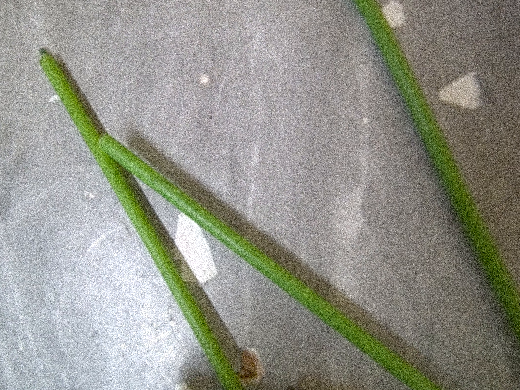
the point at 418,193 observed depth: 9.7 centimetres
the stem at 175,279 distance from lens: 9.5 centimetres
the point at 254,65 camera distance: 10.0 centimetres
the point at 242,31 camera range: 10.1 centimetres
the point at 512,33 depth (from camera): 9.9 centimetres
